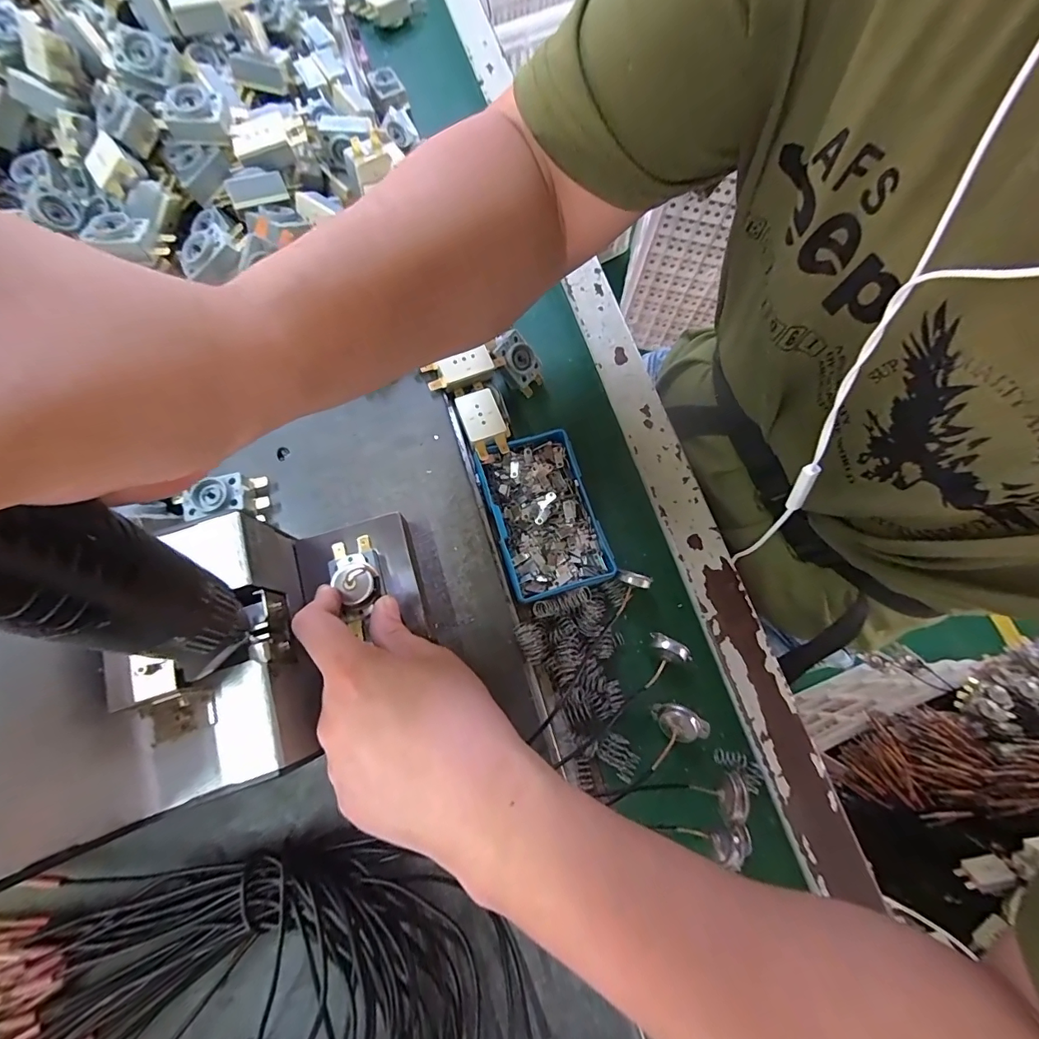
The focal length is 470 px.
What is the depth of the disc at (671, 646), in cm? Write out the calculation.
Edge pixels: (650, 640), (691, 660)
True size ~ 3.1 cm
Apparent size = sqrt((691 - 650)**2 + (660 - 640)**2) = 46 px
Distance = focal length * true size / apparent size = 470 * 3.1 / 46 = 31.7 cm
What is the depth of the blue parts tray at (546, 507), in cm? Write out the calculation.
Edge pixels: (515, 440), (566, 593)
True size ~ 11.7 cm
Apparent size = sqrt((566 - 515)**2 + (593 - 440)**2) = 161 px
Distance = focal length * true size / apparent size = 470 * 11.7 / 161 = 34.2 cm
